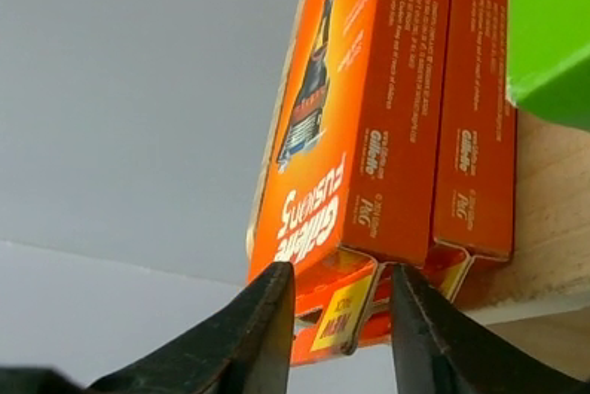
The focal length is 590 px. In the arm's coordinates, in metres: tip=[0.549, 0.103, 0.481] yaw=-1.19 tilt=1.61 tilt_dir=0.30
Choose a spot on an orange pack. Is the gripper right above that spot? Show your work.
Orange pack: pixel (348, 177)
Where the gripper would land: (338, 265)
Gap right in the image ≈ 0.014 m
Gap up in the image ≈ 0.017 m
Image right, in the arm's axes = (cos(yaw), sin(yaw)) = (cos(-1.19), sin(-1.19)) = (0.372, -0.928)
Image up, in the arm's axes = (-sin(yaw), cos(yaw)) = (0.928, 0.372)
Move = gap right * image right + gap up * image up = 0.014 * (0.372, -0.928) + 0.017 * (0.928, 0.372) = (0.021, -0.007) m
New position = tip + move = (0.549, 0.103) + (0.021, -0.007) = (0.570, 0.096) m
Distance to move = sqrt(0.021^2 + (-0.007)^2) = 0.022 m
Lined up (within 0.02 m)? 0.022 >= 0.02, so no
